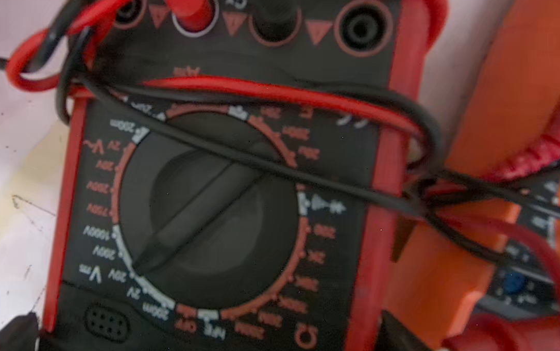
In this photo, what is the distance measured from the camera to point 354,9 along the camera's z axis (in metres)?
0.074

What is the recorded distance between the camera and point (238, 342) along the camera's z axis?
0.077 meters

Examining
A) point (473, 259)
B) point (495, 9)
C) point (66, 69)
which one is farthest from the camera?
point (495, 9)

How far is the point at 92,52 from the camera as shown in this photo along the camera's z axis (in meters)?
0.071

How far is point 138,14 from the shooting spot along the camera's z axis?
73 millimetres

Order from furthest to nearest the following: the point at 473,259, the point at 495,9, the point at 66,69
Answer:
the point at 495,9 → the point at 473,259 → the point at 66,69

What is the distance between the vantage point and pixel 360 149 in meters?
0.076

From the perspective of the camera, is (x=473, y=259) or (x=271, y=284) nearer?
(x=271, y=284)

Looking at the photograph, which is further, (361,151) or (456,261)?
(456,261)

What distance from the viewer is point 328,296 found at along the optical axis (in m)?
0.079

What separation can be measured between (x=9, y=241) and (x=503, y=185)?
0.168 meters

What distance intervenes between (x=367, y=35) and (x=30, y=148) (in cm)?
11.5

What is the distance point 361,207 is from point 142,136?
0.050m

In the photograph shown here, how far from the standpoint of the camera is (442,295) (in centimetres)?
12.2

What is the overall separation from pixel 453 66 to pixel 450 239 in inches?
2.62

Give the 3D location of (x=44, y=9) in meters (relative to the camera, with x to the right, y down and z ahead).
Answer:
(-0.078, -0.052, 0.098)

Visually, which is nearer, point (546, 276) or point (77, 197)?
point (77, 197)

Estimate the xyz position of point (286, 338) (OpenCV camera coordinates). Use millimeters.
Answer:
(0, 31, 78)

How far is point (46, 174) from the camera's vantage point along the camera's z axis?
0.115 metres

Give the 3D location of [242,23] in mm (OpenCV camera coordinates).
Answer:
(-8, -31, 73)

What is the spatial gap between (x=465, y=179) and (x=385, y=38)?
0.201 ft

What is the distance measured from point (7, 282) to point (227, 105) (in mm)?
122

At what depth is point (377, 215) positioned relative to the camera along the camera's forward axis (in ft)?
0.267
